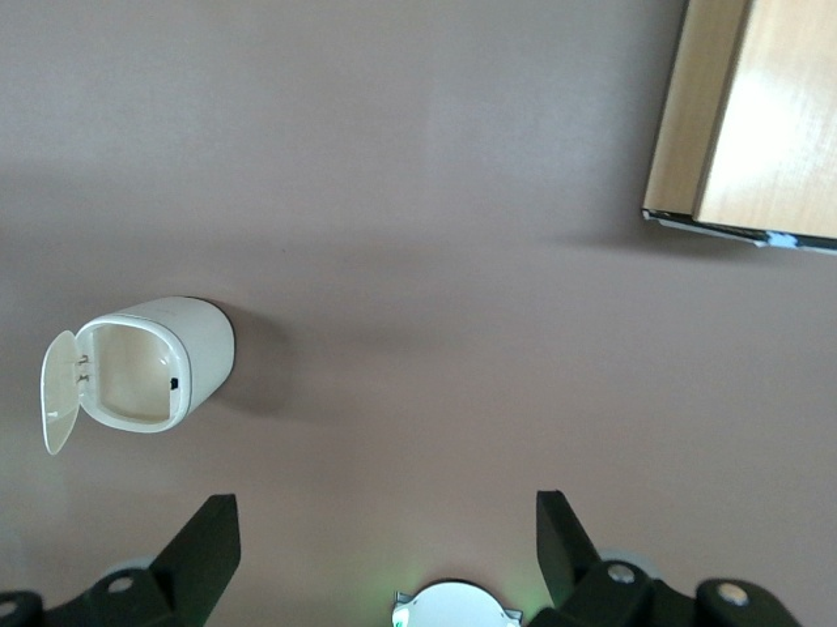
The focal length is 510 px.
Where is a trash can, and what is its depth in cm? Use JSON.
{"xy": [144, 362], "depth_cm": 58.1}
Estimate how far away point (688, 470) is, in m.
0.645
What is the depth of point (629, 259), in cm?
58.7
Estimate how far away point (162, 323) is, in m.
0.539
